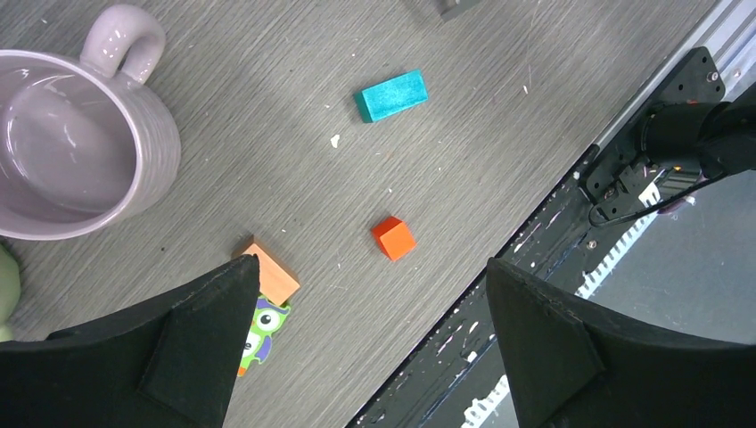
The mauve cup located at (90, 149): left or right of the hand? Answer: left
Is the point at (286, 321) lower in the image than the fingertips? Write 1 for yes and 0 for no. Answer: 1
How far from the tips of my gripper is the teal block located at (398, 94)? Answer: 18.0 centimeters
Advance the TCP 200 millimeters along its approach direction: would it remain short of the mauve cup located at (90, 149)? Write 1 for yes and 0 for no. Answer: 0
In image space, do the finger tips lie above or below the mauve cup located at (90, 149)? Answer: below
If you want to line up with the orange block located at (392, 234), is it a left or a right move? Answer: right
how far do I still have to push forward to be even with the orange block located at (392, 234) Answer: 10.8 centimeters
